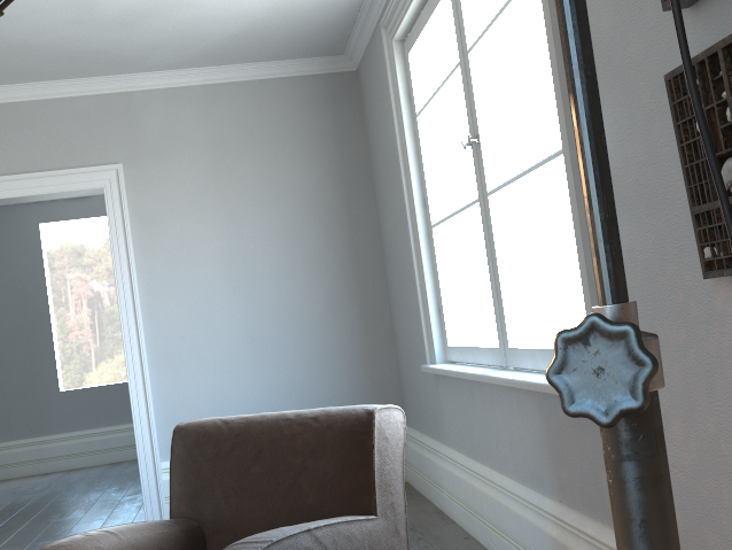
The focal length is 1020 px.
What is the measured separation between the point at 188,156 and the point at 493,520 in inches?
130

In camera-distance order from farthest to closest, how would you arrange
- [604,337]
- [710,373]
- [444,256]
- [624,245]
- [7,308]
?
[7,308], [444,256], [624,245], [710,373], [604,337]

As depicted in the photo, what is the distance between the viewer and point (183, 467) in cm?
321

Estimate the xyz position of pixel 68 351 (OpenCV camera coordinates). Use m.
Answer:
(-3.58, 0.93, 12.45)

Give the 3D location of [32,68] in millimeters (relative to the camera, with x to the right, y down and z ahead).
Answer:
(-1914, -1188, 5964)

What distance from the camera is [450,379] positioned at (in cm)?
488

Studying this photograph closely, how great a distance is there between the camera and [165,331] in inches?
250

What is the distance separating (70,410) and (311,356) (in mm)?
4574

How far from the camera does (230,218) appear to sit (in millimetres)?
6431

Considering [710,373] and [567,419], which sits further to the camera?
[567,419]

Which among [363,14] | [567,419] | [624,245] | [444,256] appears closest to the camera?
[624,245]

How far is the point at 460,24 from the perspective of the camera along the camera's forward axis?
399cm

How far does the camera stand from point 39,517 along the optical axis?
7166 mm

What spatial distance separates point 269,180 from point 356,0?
4.78 feet

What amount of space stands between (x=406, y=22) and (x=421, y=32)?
0.19 meters

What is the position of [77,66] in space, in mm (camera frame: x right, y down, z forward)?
(-1678, -1217, 6029)

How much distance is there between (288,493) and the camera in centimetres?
296

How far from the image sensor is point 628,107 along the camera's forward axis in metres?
2.39

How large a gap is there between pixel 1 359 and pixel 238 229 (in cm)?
471

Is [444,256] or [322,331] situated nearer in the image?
[444,256]

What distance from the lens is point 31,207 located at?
33.5 feet

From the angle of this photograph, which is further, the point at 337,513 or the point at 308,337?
the point at 308,337

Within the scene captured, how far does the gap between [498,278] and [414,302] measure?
1.70 meters
